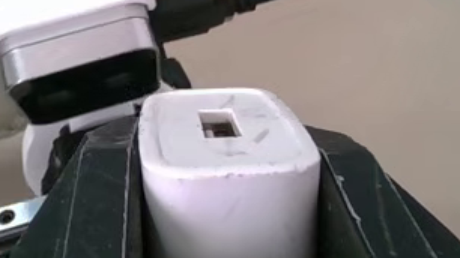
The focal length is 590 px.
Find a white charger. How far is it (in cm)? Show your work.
Position in the image: (224, 218)
Endpoints: (151, 254), (314, 252)
Size in pixels = √((314 − 151)² + (254 − 252)²) = 163 px
Actual size ≈ 2.0 cm
Distance = focal length × actual size / size in pixels = 590 × 2.0 / 163 = 7.2 cm
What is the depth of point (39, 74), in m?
0.16
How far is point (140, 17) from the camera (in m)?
0.17
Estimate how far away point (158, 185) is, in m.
0.07
